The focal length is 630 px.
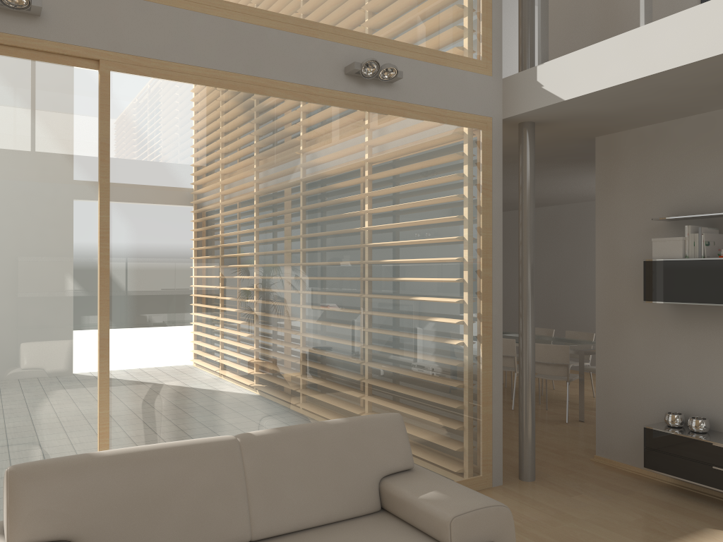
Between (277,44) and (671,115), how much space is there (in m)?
2.85

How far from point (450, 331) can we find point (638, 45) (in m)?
2.13

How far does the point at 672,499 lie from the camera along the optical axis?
14.2 ft

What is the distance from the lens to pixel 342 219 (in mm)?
3924

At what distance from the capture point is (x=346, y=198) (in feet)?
12.9

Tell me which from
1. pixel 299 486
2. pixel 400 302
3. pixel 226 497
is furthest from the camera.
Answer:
pixel 400 302

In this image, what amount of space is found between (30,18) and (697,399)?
4774mm

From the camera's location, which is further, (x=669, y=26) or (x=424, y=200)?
(x=424, y=200)

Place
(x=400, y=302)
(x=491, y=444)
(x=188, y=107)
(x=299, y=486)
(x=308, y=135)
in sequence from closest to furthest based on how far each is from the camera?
(x=299, y=486) < (x=188, y=107) < (x=308, y=135) < (x=400, y=302) < (x=491, y=444)

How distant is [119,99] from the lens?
3244 millimetres

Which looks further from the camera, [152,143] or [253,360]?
[253,360]

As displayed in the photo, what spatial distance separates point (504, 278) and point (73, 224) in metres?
9.28

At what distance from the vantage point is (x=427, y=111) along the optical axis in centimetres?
427

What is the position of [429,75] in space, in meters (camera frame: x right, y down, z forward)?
(0.47, -1.33, 4.28)

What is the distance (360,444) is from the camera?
9.81 ft

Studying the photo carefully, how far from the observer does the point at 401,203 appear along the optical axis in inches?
164

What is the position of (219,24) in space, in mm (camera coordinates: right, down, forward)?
(-796, -1387, 3519)

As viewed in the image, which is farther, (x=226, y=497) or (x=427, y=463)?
(x=427, y=463)

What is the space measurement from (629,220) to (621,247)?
0.73 feet

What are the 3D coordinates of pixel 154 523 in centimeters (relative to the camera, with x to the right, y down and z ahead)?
(-81, 98, 244)

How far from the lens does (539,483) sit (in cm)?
466

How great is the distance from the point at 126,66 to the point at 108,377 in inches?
63.6

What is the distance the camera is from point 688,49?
341cm
